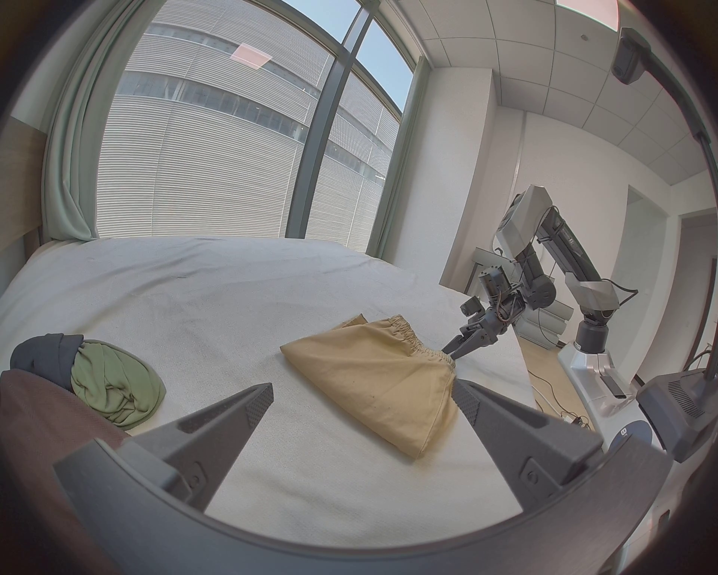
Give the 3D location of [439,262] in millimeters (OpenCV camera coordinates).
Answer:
(858, -267, 1947)

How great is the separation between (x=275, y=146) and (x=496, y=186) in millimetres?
2545

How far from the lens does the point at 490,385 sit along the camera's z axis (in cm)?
33.7

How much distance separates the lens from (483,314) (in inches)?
13.60

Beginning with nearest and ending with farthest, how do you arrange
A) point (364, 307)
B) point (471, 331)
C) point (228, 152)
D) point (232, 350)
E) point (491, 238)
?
point (232, 350) → point (471, 331) → point (364, 307) → point (228, 152) → point (491, 238)

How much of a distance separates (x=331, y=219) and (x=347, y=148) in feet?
2.17

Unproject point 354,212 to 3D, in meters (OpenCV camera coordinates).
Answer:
(-0.046, -0.768, 1.887)

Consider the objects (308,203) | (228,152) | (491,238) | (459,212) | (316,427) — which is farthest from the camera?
(491,238)

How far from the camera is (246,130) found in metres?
0.87

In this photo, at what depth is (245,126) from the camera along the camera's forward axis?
2.808 feet

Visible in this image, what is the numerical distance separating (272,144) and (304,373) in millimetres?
1445

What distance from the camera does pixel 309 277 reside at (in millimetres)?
660

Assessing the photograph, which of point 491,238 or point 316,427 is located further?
point 491,238

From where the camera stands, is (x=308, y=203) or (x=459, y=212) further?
(x=459, y=212)

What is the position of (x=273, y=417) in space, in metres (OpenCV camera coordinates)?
(-0.102, 0.155, 0.192)

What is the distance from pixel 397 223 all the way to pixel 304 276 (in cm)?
168.4

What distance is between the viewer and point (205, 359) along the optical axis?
22.8 centimetres

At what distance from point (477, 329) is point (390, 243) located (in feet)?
6.32

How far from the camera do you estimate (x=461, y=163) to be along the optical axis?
1.63 metres

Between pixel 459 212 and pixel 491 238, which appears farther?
pixel 491 238

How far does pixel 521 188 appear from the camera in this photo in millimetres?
1834

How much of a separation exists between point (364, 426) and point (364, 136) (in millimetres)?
2100

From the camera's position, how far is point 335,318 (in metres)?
0.45
